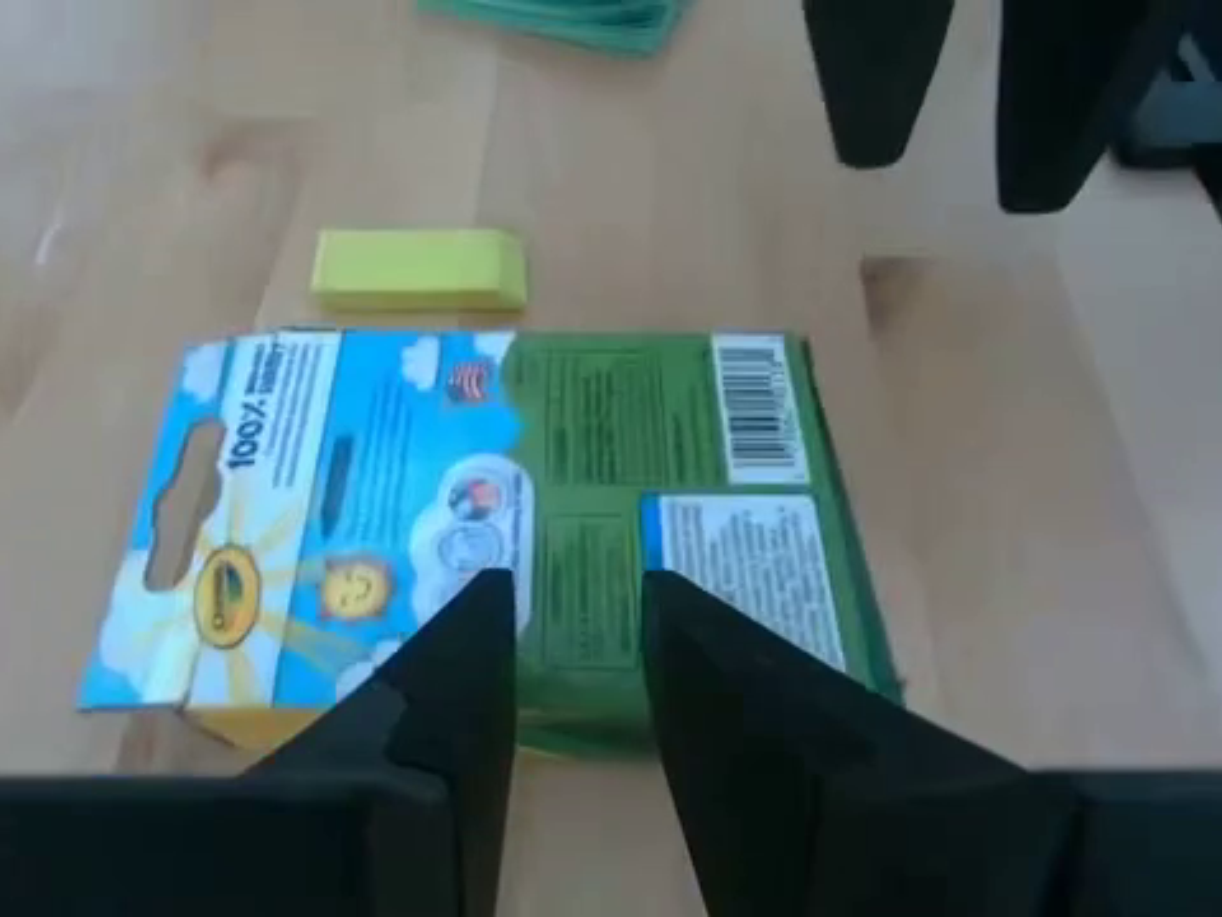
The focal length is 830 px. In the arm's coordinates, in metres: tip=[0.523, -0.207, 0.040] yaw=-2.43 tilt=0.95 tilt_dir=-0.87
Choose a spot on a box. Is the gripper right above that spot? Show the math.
Box: at (388, 459)
Where the gripper would land: (575, 638)
Error right in the picture ≈ -0.029 m
Error up in the picture ≈ 0.031 m
Picture right, in the arm's axes = (cos(yaw), sin(yaw)) = (cos(-2.43), sin(-2.43)) = (-0.757, -0.653)
Picture up, in the arm's axes = (-sin(yaw), cos(yaw)) = (0.653, -0.757)
Move = error right × picture right + error up × picture up = -0.029 × (-0.757, -0.653) + 0.031 × (0.653, -0.757) = (0.042, -0.005) m
Target = tip + move = (0.523, -0.207) + (0.042, -0.005) = (0.565, -0.212) m
Length of the move = √(0.042² + (-0.005)²) = 0.042 m
Lined up (within 0.02 m)? 0.042 ≥ 0.02, so no
